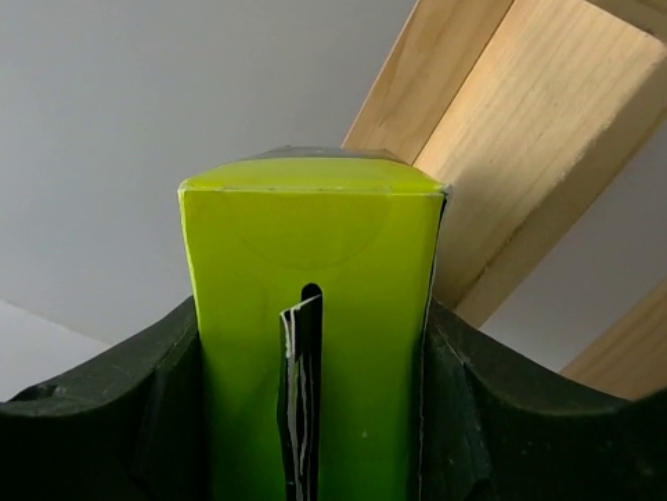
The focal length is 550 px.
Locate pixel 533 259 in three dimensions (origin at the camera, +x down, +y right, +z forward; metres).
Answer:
(0.003, 0.071, 0.197)

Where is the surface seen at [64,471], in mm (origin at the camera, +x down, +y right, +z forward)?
(20, -24, 49)

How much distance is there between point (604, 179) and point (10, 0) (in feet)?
1.67

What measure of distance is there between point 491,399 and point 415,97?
315 millimetres

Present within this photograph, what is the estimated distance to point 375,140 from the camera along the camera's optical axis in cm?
38.2

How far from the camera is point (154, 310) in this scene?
0.67 metres

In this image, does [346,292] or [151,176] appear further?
[151,176]

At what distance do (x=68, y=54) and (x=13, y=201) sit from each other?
0.21m

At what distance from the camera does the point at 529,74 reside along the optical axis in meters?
0.24

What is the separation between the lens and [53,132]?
0.54 metres

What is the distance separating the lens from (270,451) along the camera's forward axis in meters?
0.11

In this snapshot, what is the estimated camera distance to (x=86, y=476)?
0.05 meters

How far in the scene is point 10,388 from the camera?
24.85 inches

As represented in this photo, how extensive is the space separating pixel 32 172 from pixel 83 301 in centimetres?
18.4

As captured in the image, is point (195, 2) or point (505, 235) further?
point (195, 2)

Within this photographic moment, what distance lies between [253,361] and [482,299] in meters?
0.13

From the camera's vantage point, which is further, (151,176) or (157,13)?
(151,176)

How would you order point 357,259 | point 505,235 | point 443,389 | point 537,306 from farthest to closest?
1. point 537,306
2. point 505,235
3. point 357,259
4. point 443,389

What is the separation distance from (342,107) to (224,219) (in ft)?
1.27

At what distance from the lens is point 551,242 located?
0.19 m

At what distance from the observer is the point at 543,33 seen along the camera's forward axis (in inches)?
9.73

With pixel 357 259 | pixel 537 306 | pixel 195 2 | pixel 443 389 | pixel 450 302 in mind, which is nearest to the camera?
pixel 443 389

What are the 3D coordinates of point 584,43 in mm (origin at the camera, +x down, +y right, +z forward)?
(-77, 94, 200)
